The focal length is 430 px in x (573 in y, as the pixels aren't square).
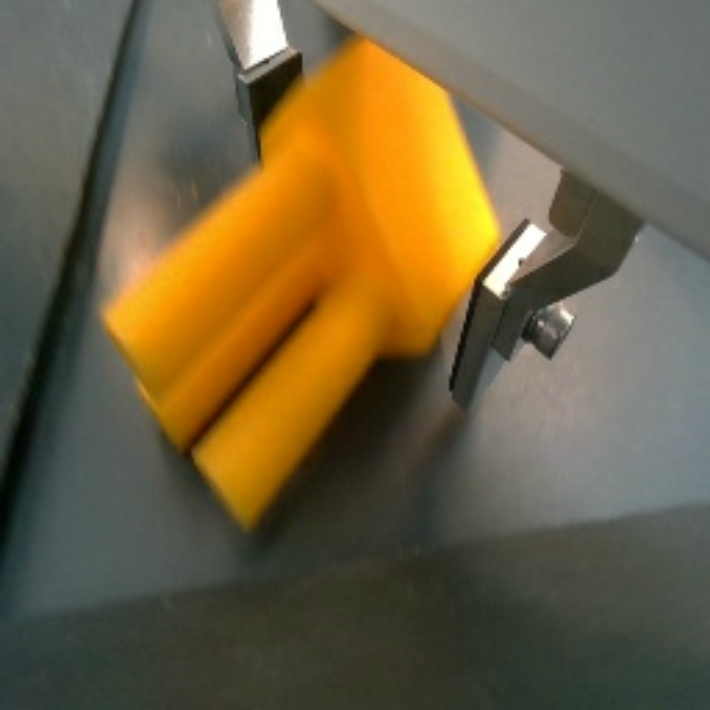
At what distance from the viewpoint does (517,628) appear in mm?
79

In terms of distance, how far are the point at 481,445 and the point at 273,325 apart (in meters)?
0.069

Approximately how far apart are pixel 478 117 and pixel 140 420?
0.195 meters

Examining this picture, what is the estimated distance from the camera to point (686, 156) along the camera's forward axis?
0.157 ft

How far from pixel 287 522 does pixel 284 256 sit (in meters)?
0.054

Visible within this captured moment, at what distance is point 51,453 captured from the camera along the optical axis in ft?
0.414

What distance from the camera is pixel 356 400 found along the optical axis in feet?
0.457

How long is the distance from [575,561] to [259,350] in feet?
0.296

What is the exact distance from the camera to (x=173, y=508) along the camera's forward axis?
12.0cm

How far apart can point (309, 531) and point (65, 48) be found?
0.198 meters

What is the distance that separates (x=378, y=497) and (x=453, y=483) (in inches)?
0.89

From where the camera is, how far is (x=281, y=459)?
0.105 meters

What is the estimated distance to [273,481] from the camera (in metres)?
0.105

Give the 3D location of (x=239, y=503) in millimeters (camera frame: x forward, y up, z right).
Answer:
(99, -26, -25)

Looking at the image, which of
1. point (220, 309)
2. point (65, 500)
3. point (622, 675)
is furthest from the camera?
point (65, 500)

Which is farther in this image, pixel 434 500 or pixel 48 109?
pixel 48 109

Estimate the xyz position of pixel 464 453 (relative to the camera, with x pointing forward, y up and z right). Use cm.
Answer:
(13.2, -2.3, 3.6)

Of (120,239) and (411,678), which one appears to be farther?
(120,239)

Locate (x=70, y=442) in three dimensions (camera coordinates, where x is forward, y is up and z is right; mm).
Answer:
(128, -20, -83)

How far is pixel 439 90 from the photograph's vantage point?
4.87 inches

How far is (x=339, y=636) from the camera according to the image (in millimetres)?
82

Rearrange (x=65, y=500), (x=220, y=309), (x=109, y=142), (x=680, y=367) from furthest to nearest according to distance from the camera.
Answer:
(x=109, y=142) → (x=680, y=367) → (x=65, y=500) → (x=220, y=309)

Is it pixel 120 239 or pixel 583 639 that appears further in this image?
pixel 120 239
